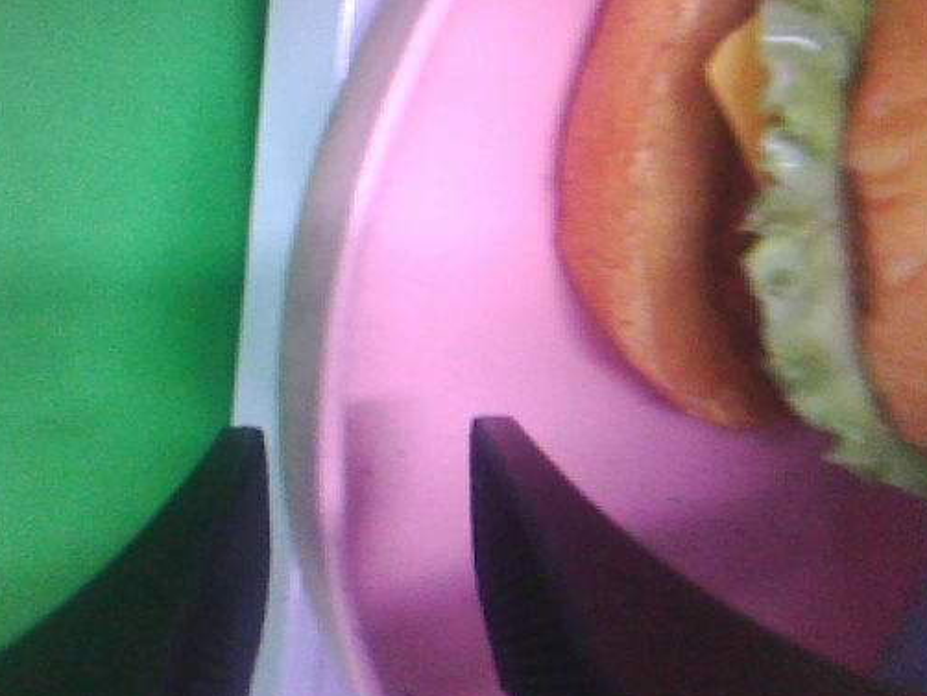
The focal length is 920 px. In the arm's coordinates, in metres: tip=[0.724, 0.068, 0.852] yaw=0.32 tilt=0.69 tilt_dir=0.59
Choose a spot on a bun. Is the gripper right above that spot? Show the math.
Bun: at (652, 176)
Spot straight below the gripper: (75, 331)
Error right in the picture ~ 0.084 m
Error up in the picture ~ 0.033 m
Picture right, in the arm's axes = (cos(yaw), sin(yaw)) = (cos(0.32), sin(0.32)) = (0.949, 0.315)
Picture up, in the arm's axes = (-sin(yaw), cos(yaw)) = (-0.315, 0.949)
Move = error right * picture right + error up * picture up = 0.084 * (0.949, 0.315) + 0.033 * (-0.315, 0.949) = (0.069, 0.058) m
Goal = tip + move = (0.724, 0.068) + (0.069, 0.058) = (0.793, 0.126) m
Distance to move = sqrt(0.069**2 + 0.058**2) = 0.090 m
Lined up (within 0.02 m)? 0.090 >= 0.02, so no
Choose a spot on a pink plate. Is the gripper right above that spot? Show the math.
Pink plate: at (436, 316)
Spot straight below the gripper: (75, 331)
Error right in the picture ~ 0.052 m
Error up in the picture ~ 0.006 m
Picture right, in the arm's axes = (cos(yaw), sin(yaw)) = (cos(0.32), sin(0.32)) = (0.949, 0.315)
Picture up, in the arm's axes = (-sin(yaw), cos(yaw)) = (-0.315, 0.949)
Move = error right * picture right + error up * picture up = 0.052 * (0.949, 0.315) + 0.006 * (-0.315, 0.949) = (0.047, 0.022) m
Goal = tip + move = (0.724, 0.068) + (0.047, 0.022) = (0.771, 0.090) m
Distance to move = sqrt(0.047**2 + 0.022**2) = 0.052 m
Lined up (within 0.02 m)? 0.052 >= 0.02, so no
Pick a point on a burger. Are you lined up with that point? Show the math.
Burger: at (756, 154)
Spot straight below the gripper: (75, 331)
Error right in the picture ~ 0.087 m
Error up in the picture ~ 0.039 m
Picture right, in the arm's axes = (cos(yaw), sin(yaw)) = (cos(0.32), sin(0.32)) = (0.949, 0.315)
Picture up, in the arm's axes = (-sin(yaw), cos(yaw)) = (-0.315, 0.949)
Move = error right * picture right + error up * picture up = 0.087 * (0.949, 0.315) + 0.039 * (-0.315, 0.949) = (0.070, 0.064) m
Goal = tip + move = (0.724, 0.068) + (0.070, 0.064) = (0.794, 0.132) m
Distance to move = sqrt(0.070**2 + 0.064**2) = 0.095 m
Lined up (within 0.02 m)? 0.095 >= 0.02, so no
